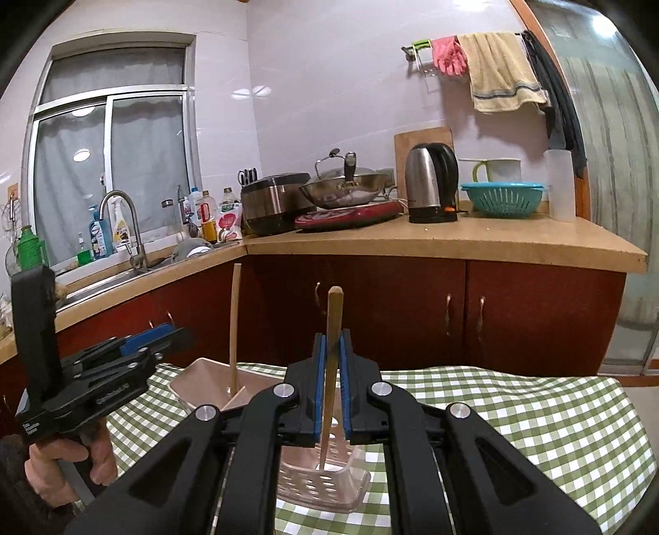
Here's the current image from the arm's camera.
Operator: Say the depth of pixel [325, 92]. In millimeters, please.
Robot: 1063 mm
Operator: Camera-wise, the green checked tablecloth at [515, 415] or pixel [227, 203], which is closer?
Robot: The green checked tablecloth at [515, 415]
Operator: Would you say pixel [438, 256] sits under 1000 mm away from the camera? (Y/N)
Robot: Y
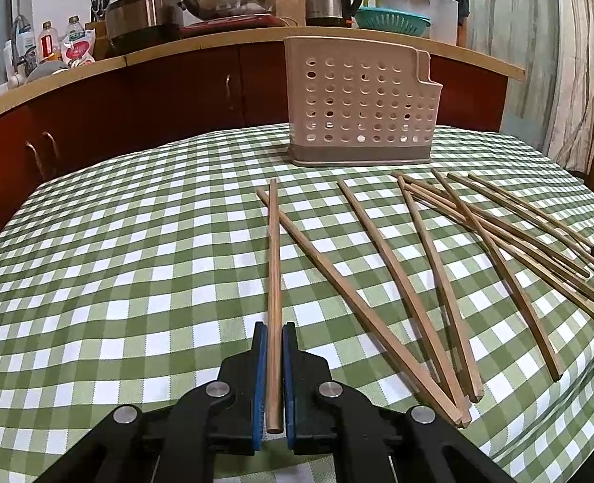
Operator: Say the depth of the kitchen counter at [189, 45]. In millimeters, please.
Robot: 626 mm
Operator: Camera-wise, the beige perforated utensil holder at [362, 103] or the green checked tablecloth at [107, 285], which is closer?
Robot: The green checked tablecloth
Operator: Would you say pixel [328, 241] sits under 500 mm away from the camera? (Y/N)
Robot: Y
